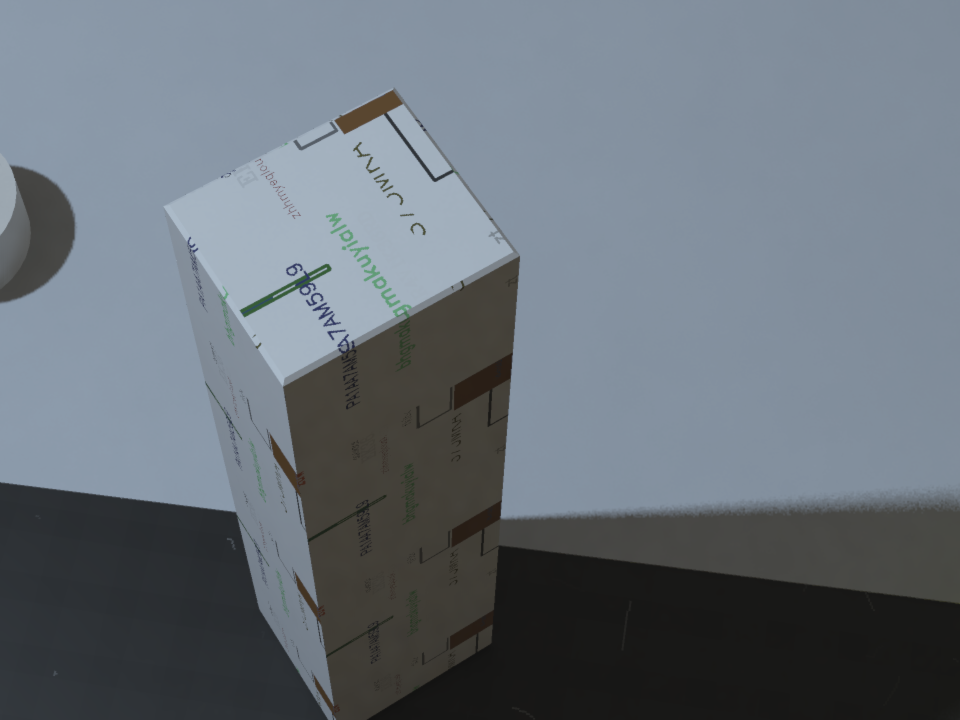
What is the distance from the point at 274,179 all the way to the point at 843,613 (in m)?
0.234

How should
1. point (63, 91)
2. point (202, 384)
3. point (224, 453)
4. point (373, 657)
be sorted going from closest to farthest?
1. point (224, 453)
2. point (373, 657)
3. point (202, 384)
4. point (63, 91)

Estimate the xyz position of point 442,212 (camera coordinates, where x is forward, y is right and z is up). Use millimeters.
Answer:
(319, -6, 24)

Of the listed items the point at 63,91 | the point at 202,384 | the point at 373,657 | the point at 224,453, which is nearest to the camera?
the point at 224,453

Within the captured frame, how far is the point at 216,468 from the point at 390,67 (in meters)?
0.134

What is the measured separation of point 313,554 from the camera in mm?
370

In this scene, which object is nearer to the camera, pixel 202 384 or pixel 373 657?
pixel 373 657

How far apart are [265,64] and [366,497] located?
0.237 m

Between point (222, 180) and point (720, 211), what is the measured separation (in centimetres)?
25.2

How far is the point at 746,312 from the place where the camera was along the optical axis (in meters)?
0.534

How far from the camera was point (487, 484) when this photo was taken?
15.54 inches

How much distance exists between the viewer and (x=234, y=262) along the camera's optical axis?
31.4 centimetres

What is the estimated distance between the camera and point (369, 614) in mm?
417

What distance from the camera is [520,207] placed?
0.548 metres

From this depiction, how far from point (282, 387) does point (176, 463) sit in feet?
0.693

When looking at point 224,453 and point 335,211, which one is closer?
point 335,211

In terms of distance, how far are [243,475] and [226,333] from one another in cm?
7.4

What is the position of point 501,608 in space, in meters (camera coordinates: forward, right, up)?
(0.495, 0.005, -0.063)

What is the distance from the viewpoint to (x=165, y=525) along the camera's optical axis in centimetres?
50.3

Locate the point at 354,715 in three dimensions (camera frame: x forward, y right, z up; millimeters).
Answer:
(471, -30, -85)

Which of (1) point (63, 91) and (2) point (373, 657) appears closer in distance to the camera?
(2) point (373, 657)

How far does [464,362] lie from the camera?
339 mm

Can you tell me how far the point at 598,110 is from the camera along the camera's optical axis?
22.16 inches
